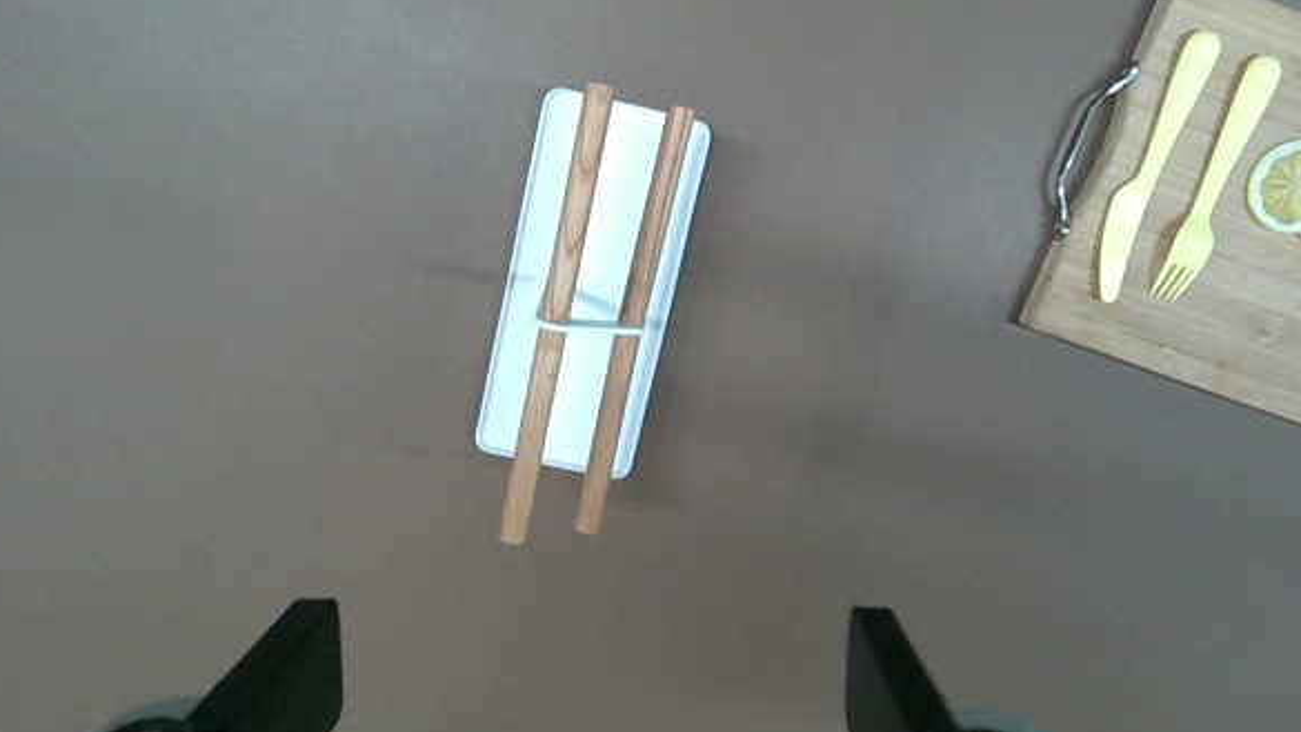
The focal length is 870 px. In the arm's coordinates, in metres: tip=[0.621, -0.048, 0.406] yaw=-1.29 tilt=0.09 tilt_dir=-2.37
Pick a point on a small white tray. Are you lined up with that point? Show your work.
Small white tray: at (601, 290)
Going straight down, the gripper lands at: (607, 330)
Offset right in the picture ~ -0.003 m
Offset up in the picture ~ 0.022 m
Picture right, in the arm's axes = (cos(yaw), sin(yaw)) = (cos(-1.29), sin(-1.29)) = (0.277, -0.961)
Picture up, in the arm's axes = (-sin(yaw), cos(yaw)) = (0.961, 0.277)
Move = offset right * picture right + offset up * picture up = -0.003 * (0.277, -0.961) + 0.022 * (0.961, 0.277) = (0.020, 0.009) m
New position = tip + move = (0.621, -0.048) + (0.020, 0.009) = (0.641, -0.039) m
Length of the move = sqrt(0.020**2 + 0.009**2) = 0.022 m
Lined up (within 0.02 m)? 0.022 >= 0.02, so no
